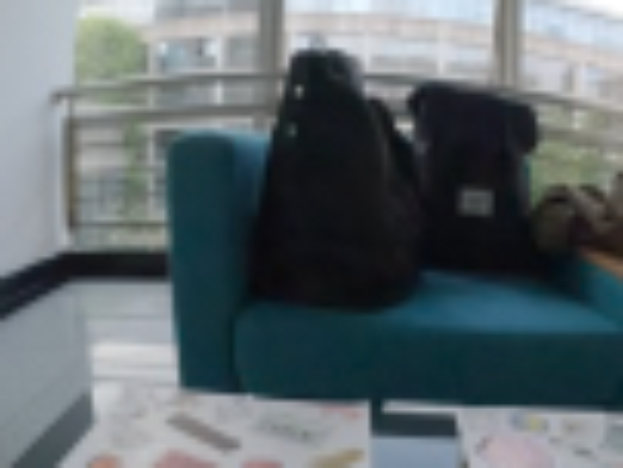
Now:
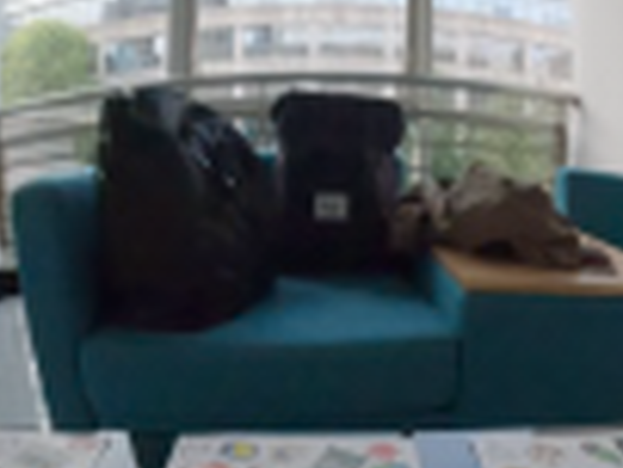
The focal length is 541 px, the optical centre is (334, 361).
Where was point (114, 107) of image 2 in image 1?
[309, 63]
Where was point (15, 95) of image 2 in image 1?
[90, 76]
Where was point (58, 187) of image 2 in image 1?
[230, 148]
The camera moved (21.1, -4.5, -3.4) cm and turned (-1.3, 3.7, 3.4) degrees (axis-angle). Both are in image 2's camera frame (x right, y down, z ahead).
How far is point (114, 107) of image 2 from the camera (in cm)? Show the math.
Same point in image 1: (309, 63)
Lens distortion: too large to triangulate
Estimated depth ≈ 65.7 cm
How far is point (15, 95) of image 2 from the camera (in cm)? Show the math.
Same point in image 1: (90, 76)
Lens distortion: too large to triangulate
Estimated depth ≈ 249.6 cm
